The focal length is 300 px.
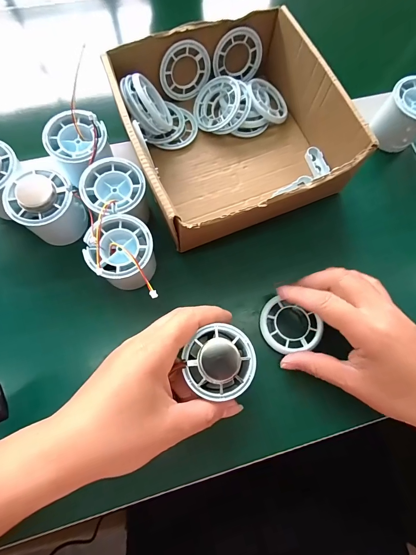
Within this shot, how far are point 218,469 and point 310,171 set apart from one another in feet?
0.99

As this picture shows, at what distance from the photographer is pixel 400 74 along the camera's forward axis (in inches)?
28.89

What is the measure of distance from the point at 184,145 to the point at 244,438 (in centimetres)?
29.6

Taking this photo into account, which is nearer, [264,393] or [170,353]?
[170,353]

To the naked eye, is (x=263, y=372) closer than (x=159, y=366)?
No

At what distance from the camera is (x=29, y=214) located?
9.83 inches

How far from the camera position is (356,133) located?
0.879ft

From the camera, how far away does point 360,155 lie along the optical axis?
0.26 metres

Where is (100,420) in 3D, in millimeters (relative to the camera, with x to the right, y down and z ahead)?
(-65, 87, 181)

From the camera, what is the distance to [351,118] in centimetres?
26.6

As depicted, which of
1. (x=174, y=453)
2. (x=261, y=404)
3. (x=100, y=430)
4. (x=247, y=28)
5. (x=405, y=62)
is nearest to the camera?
(x=100, y=430)

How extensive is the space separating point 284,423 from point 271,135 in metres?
0.30

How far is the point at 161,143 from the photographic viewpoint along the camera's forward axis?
318 millimetres

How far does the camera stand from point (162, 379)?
0.20 metres

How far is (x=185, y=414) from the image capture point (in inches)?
8.02

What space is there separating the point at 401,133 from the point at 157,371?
0.34 metres

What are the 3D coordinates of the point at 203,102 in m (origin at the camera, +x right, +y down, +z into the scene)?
(-0.006, -0.196, 0.333)

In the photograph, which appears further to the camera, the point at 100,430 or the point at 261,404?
the point at 261,404

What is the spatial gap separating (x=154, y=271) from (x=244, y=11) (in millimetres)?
970

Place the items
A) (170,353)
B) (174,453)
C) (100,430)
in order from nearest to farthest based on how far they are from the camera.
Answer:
(100,430)
(170,353)
(174,453)

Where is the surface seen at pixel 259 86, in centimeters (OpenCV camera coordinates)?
(5.8, -21.3, 33.1)

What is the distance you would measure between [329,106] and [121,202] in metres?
0.22

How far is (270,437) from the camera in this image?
25.7 centimetres
